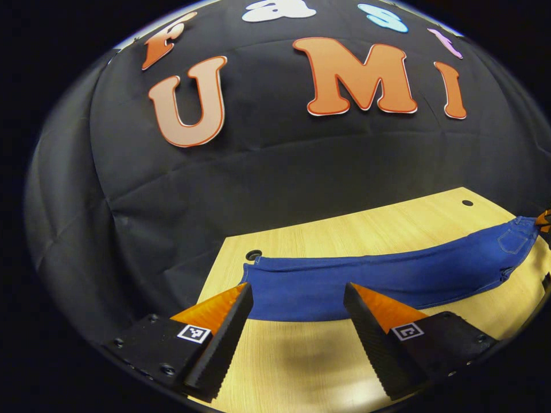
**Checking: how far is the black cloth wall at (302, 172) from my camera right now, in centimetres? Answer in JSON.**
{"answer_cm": 53.9}

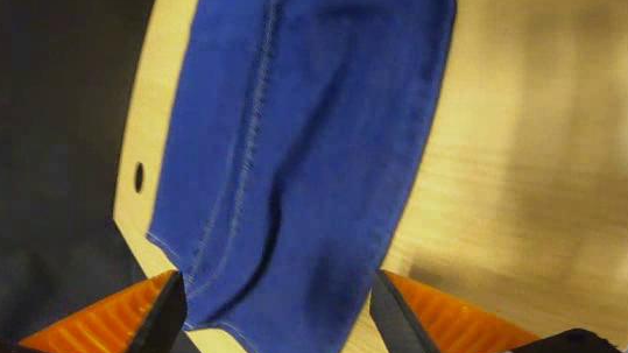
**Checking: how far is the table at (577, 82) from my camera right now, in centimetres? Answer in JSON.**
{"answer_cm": 12.6}

